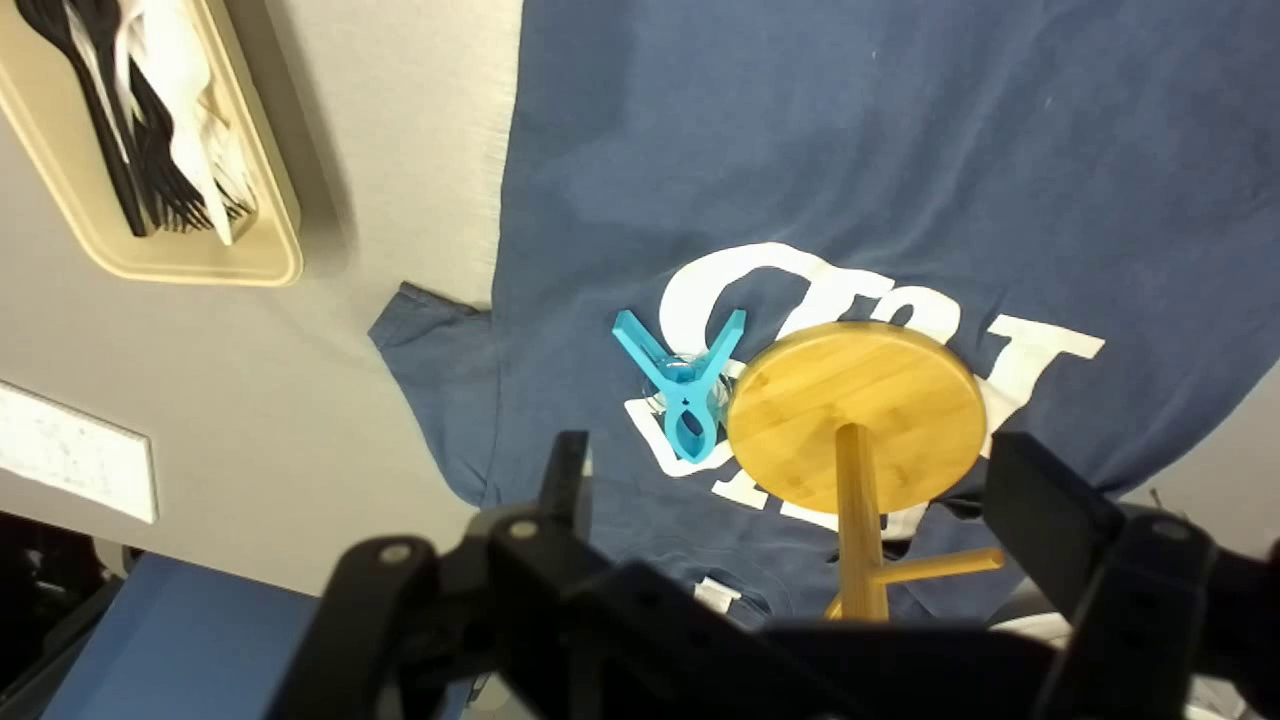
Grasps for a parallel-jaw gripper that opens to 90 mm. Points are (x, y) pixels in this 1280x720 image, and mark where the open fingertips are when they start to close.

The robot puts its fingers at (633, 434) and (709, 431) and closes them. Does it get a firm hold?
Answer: No

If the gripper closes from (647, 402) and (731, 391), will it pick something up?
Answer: Yes

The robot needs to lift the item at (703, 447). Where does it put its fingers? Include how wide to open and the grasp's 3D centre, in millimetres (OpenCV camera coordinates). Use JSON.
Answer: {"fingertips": [[648, 388], [730, 388]], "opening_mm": 56, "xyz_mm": [30, 18, 489]}

